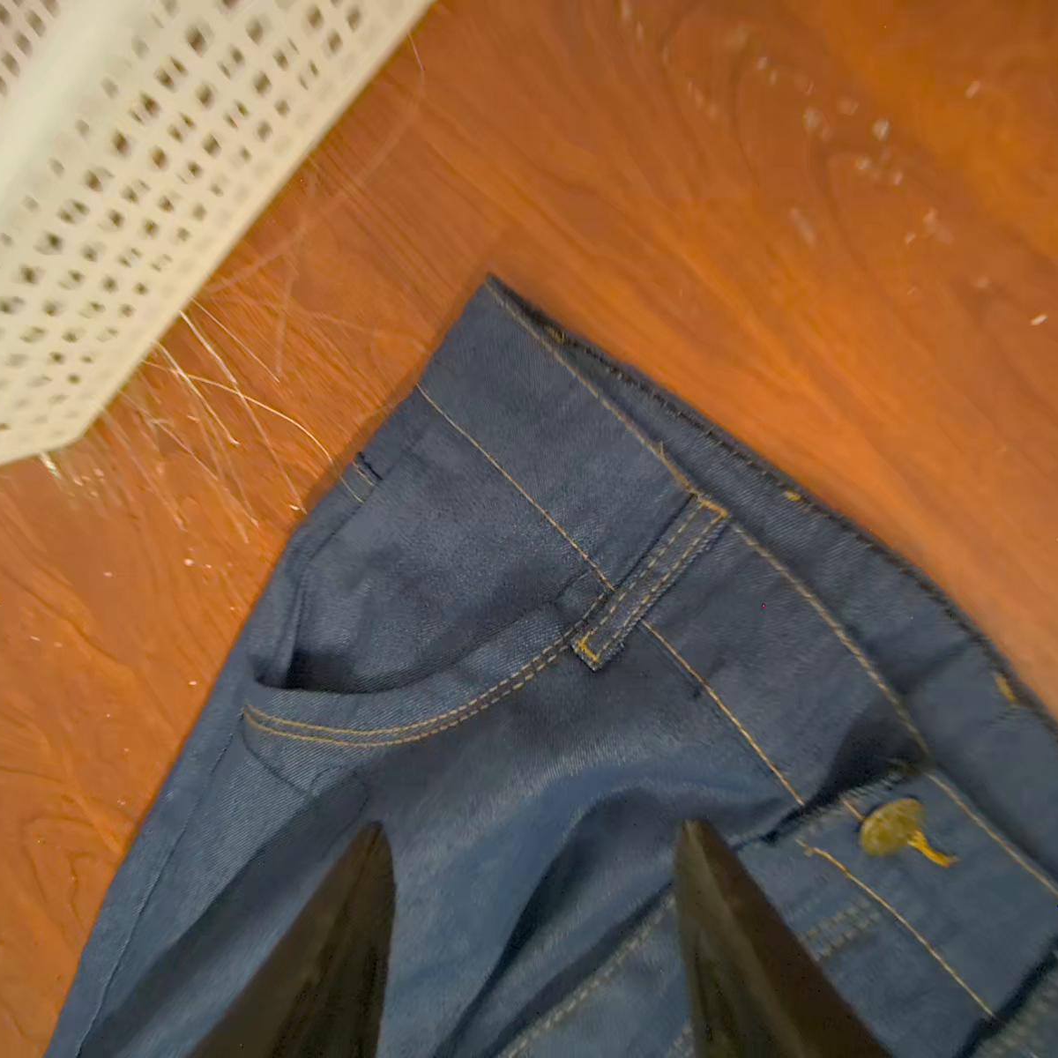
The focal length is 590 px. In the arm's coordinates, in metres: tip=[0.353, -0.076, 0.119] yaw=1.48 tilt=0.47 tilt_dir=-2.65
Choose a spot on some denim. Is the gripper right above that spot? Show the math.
Denim: pixel (571, 641)
Going straight down, the gripper lands at: (622, 660)
Error right in the image ≈ -0.017 m
Error up in the image ≈ 0.004 m
Image right, in the arm's axes = (cos(yaw), sin(yaw)) = (cos(1.48), sin(1.48)) = (0.091, 0.996)
Image up, in the arm's axes = (-sin(yaw), cos(yaw)) = (-0.996, 0.091)
Move = error right * image right + error up * image up = -0.017 * (0.091, 0.996) + 0.004 * (-0.996, 0.091) = (-0.006, -0.017) m
New position = tip + move = (0.353, -0.076) + (-0.006, -0.017) = (0.347, -0.093) m
Distance to move = sqrt((-0.006)^2 + (-0.017)^2) = 0.018 m
Lined up (within 0.02 m)? 0.018 < 0.02, so yes
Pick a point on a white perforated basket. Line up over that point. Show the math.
White perforated basket: pixel (1, 170)
Going straight down, the gripper lands at: (622, 660)
Error right in the image ≈ -0.130 m
Error up in the image ≈ 0.121 m
Image right, in the arm's axes = (cos(yaw), sin(yaw)) = (cos(1.48), sin(1.48)) = (0.091, 0.996)
Image up, in the arm's axes = (-sin(yaw), cos(yaw)) = (-0.996, 0.091)
Move = error right * image right + error up * image up = -0.130 * (0.091, 0.996) + 0.121 * (-0.996, 0.091) = (-0.132, -0.118) m
New position = tip + move = (0.353, -0.076) + (-0.132, -0.118) = (0.221, -0.194) m
Distance to move = sqrt((-0.132)^2 + (-0.118)^2) = 0.177 m
Lined up to begin with (within 0.02 m)? 0.177 >= 0.02, so no
